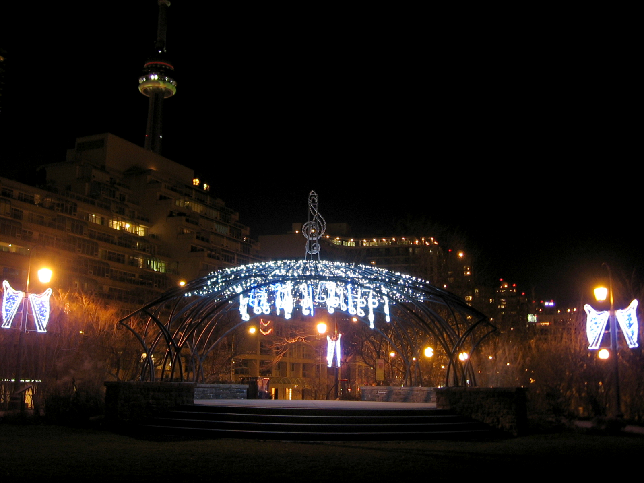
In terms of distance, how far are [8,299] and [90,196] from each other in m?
57.2

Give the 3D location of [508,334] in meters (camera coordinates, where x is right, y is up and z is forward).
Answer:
(12.29, -6.14, 42.35)

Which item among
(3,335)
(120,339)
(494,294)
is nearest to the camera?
(3,335)

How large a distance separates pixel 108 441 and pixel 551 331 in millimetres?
28263

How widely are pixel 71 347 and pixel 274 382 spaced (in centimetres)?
3554

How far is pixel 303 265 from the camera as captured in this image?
2065 cm

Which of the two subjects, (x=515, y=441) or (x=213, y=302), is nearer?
(x=515, y=441)

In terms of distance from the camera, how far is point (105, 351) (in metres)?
37.0

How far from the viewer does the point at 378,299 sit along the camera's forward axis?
21689 millimetres

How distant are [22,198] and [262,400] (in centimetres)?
5005

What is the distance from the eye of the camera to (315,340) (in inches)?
1734

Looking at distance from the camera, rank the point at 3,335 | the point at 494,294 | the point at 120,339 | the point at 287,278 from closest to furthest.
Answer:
the point at 287,278 < the point at 3,335 < the point at 120,339 < the point at 494,294

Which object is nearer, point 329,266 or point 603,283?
point 329,266

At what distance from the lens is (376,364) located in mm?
31287

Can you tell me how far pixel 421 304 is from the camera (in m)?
20.9

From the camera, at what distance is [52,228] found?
212 ft

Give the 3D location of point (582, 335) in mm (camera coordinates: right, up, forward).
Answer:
(11938, -4290, 29529)

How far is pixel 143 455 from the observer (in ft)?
39.0

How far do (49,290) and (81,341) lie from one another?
13057mm

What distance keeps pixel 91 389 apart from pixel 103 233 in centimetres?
5716

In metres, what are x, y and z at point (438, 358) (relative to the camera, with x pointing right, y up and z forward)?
(6.91, -6.94, 37.89)

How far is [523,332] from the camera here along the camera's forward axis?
1864 inches

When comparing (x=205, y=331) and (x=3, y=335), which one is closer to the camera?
(x=205, y=331)
